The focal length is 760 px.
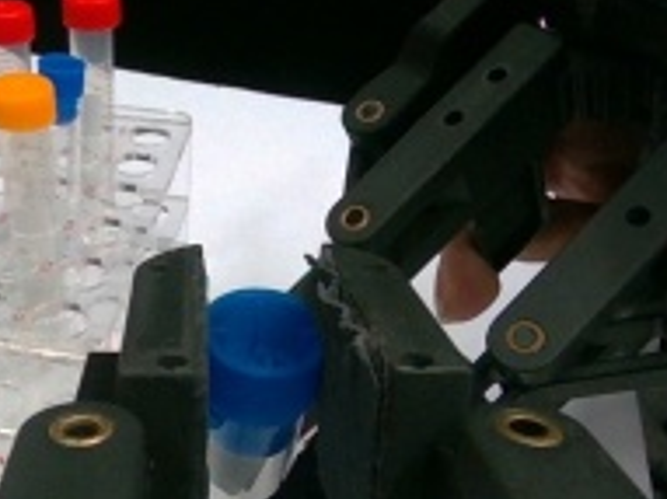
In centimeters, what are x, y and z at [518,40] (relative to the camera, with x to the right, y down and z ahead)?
(3.1, -3.6, 14.1)

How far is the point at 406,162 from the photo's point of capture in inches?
5.31

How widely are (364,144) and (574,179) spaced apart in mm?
51

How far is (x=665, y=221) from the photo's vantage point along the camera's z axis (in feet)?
0.375

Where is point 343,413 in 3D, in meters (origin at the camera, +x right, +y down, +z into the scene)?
(0.001, 0.018, 0.084)

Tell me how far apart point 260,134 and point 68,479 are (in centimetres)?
42.4

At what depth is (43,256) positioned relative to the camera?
0.776ft

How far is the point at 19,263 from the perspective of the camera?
23.1cm

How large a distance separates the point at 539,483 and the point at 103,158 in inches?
10.10

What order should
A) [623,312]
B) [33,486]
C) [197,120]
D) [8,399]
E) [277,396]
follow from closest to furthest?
[33,486]
[277,396]
[623,312]
[8,399]
[197,120]

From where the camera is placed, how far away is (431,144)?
0.135 meters

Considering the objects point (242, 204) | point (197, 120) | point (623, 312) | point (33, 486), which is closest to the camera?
point (33, 486)

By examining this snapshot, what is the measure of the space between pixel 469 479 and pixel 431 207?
0.073 metres

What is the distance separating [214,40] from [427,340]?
952 millimetres

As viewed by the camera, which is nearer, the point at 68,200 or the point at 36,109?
the point at 36,109

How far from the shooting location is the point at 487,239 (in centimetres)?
15.8

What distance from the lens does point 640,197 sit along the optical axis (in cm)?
11.8

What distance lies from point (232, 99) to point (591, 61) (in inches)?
15.32

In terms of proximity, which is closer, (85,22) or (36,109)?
(36,109)

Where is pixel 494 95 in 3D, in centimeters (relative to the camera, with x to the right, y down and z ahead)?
(2.6, -2.6, 13.7)

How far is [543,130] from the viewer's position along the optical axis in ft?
0.484

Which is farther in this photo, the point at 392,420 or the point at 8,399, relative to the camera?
the point at 8,399

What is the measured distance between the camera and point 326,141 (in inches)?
18.65
